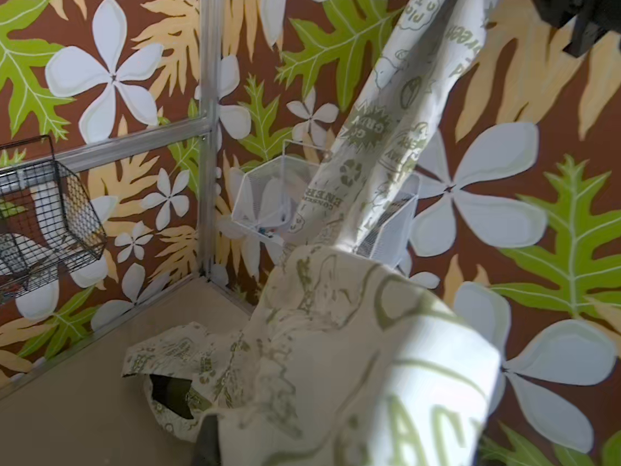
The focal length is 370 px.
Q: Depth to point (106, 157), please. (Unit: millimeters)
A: Its depth is about 606 mm.
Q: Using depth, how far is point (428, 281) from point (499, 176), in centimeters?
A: roughly 18.9 cm
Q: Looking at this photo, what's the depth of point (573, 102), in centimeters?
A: It's 48.7 cm away.
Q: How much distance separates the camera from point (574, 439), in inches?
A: Depth: 25.0 in.
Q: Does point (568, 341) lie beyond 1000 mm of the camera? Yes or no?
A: No
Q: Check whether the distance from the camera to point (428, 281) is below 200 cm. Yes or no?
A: Yes
